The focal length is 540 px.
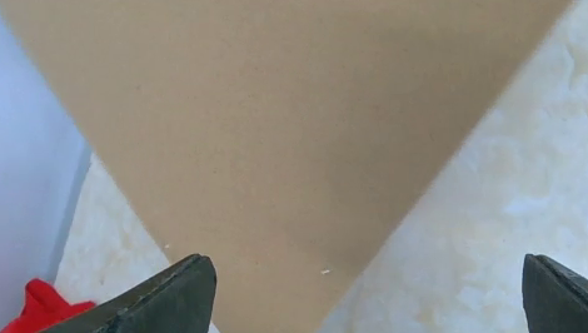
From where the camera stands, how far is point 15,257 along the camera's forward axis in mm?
550

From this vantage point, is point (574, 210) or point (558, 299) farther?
point (574, 210)

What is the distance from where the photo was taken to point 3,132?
50.9 centimetres

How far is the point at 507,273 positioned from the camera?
31.9 centimetres

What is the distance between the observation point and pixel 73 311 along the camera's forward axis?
510mm

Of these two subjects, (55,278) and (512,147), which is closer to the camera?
(512,147)

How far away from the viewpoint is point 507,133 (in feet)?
1.089

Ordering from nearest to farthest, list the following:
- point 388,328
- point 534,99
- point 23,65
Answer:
point 534,99 < point 388,328 < point 23,65

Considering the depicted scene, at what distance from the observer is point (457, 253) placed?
1.112 feet

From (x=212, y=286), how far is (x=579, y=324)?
0.314ft

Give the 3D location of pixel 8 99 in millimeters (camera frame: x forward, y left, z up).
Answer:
(505, 243, 56)

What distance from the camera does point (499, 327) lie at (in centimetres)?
31.7

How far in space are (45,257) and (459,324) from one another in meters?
0.420

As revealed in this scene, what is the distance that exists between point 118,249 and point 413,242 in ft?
0.930

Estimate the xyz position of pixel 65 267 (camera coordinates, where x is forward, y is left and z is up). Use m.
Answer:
(0.546, 0.216, -0.098)

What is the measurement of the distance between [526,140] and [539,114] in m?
0.018

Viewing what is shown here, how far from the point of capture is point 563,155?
311mm

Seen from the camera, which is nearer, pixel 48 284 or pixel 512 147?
pixel 512 147

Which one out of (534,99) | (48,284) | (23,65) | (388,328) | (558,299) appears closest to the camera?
(558,299)

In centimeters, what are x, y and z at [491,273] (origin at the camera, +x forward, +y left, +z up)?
(32.5, -12.4, -6.7)

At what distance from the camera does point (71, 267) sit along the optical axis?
21.31 inches

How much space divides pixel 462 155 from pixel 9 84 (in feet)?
1.275

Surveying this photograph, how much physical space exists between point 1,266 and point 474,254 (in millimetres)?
441
